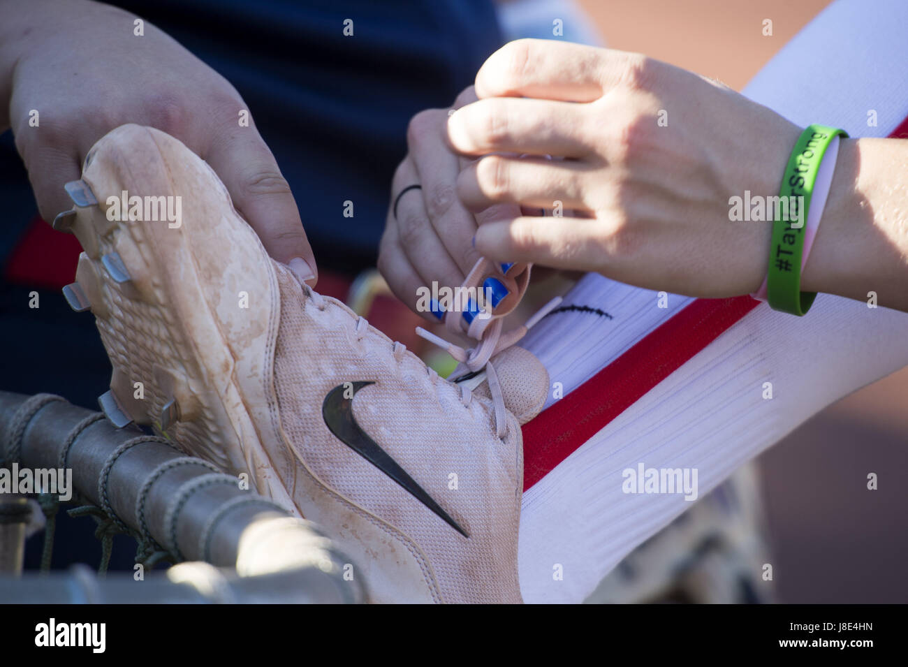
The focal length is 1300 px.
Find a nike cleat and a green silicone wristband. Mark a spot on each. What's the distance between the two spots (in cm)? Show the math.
Nike cleat: pixel (306, 379), depth ≈ 45.8 cm
Green silicone wristband: pixel (795, 229), depth ≈ 45.6 cm
Offset in the image plane ≈ 18.0 cm
Depth offset = 45.8 − 45.6 = 0.2 cm
Straight-line distance = √(offset in the image plane² + depth offset²) = √(18.0² + 0.2²) = 18.0 cm
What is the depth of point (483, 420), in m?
0.50
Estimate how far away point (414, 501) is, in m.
0.47
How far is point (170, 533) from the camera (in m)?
0.39
